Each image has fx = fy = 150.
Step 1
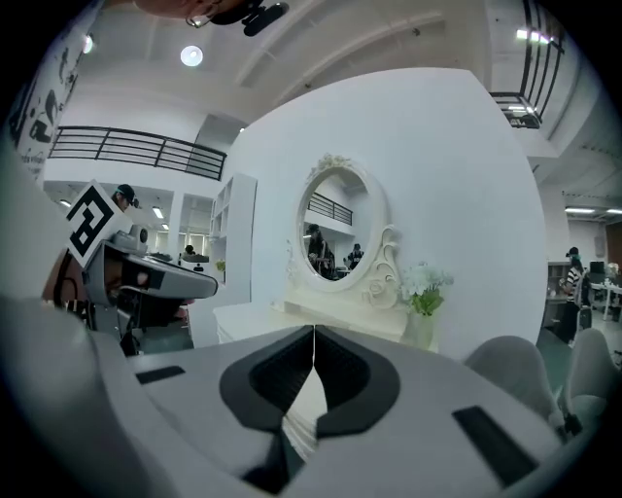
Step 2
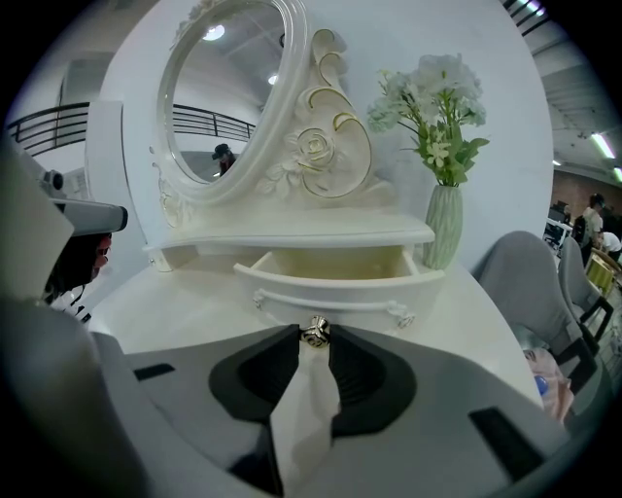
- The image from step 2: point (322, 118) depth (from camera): 7.1 inches
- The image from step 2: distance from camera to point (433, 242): 7.1 inches
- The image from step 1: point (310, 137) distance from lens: 34.3 inches
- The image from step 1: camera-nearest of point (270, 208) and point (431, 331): Point (431, 331)
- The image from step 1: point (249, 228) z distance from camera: 51.8 inches
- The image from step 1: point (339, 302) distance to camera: 24.7 inches
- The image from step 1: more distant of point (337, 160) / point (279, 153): Point (279, 153)
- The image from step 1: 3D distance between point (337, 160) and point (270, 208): 26.0 inches
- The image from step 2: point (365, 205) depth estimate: 8.9 inches
